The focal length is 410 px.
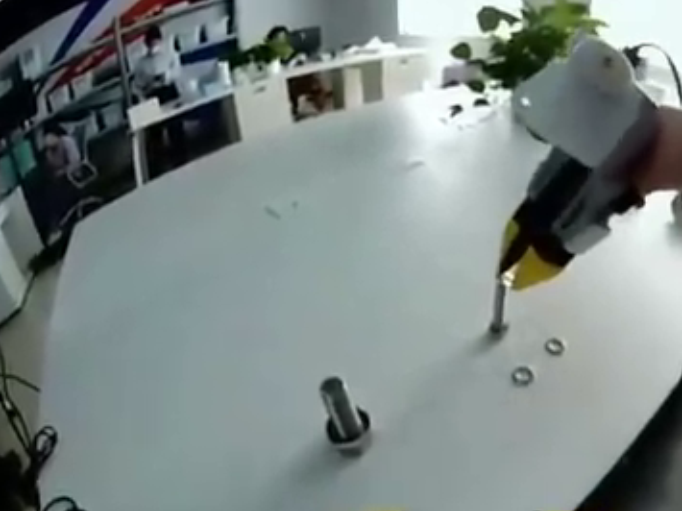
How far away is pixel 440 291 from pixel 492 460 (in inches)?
7.95

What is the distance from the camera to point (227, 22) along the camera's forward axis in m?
4.705

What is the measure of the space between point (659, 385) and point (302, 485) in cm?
31.2

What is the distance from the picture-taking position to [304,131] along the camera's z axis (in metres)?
1.107

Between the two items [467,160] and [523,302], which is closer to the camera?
[523,302]

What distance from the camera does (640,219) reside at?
482 millimetres

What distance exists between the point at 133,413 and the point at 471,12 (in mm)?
3798

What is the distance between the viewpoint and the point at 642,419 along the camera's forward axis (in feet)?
0.768

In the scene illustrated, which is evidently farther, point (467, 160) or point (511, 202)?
point (467, 160)

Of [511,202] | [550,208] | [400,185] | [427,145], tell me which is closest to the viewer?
[550,208]

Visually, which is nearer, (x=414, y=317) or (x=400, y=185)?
(x=414, y=317)

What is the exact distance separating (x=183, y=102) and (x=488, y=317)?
10.505 ft

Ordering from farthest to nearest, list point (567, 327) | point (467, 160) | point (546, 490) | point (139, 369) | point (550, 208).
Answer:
point (467, 160), point (139, 369), point (567, 327), point (550, 208), point (546, 490)

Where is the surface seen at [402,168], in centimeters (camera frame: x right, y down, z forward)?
(10.7, -16.2, 73.7)

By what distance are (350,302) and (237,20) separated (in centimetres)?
556.2

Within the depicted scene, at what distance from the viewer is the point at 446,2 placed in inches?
128.85

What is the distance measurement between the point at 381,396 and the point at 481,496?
4.67 inches

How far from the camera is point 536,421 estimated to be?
263 mm

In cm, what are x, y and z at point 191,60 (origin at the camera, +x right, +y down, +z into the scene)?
(-215.0, -260.0, 473.4)

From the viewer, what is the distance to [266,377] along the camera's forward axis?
36.8 centimetres

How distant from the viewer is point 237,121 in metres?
2.929

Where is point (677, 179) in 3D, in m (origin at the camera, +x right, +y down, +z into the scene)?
(0.207, -0.062, 0.193)

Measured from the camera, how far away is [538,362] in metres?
0.311
